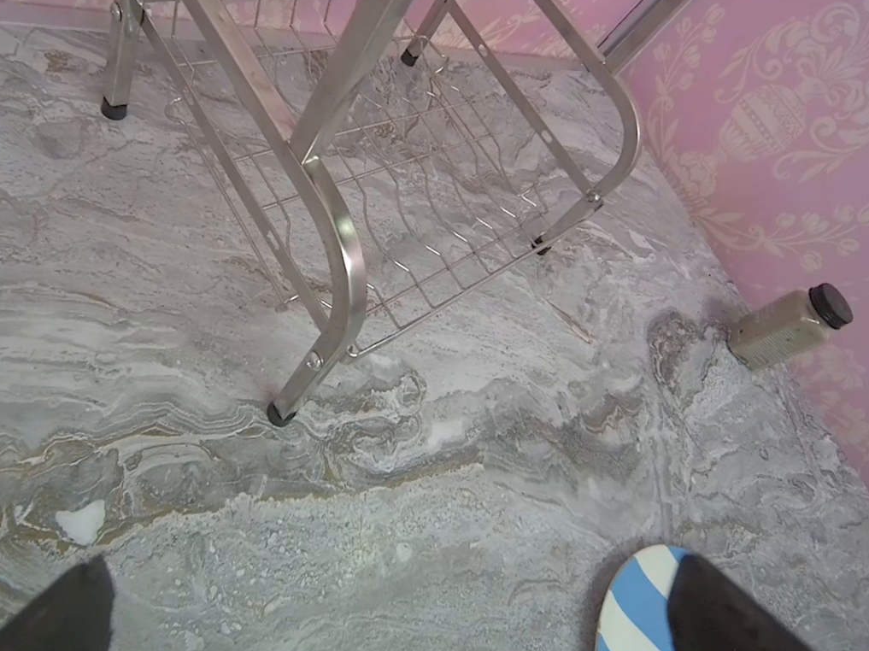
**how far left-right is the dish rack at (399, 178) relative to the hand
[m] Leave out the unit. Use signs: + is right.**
0.014

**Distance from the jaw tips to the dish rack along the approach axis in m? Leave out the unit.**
0.426

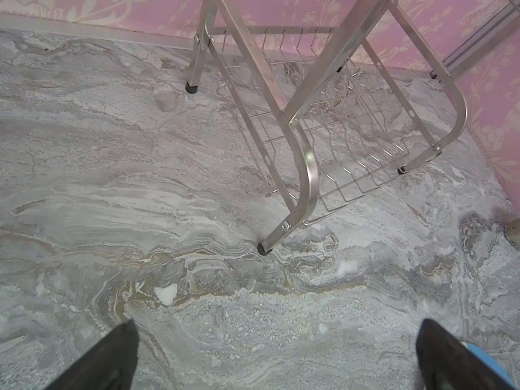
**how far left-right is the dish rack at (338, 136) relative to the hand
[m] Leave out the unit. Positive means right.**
0.111

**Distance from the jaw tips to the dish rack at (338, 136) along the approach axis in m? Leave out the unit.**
0.404

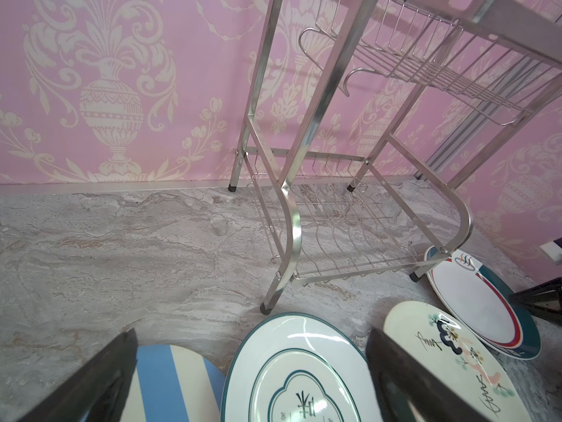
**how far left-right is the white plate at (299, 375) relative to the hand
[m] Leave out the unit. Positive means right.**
0.059

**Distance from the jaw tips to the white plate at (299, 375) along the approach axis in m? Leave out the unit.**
0.104

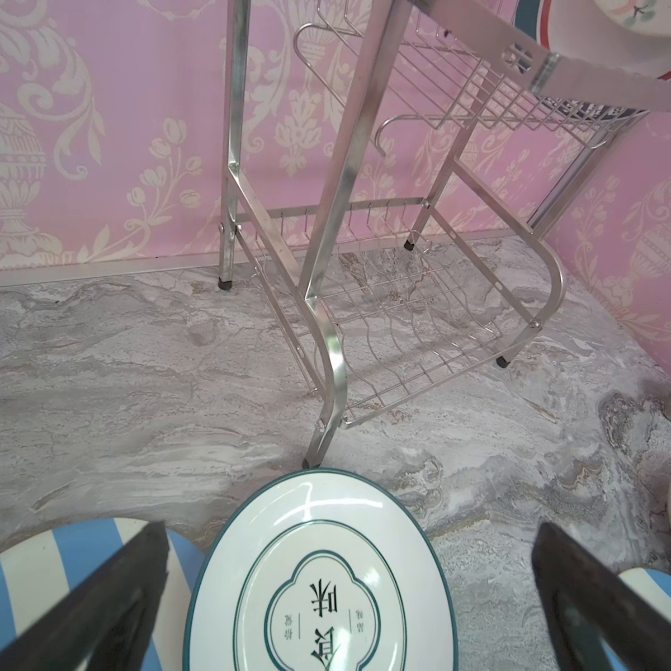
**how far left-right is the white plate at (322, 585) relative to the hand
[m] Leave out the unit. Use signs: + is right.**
-0.020

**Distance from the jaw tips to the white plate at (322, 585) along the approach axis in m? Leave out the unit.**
0.122

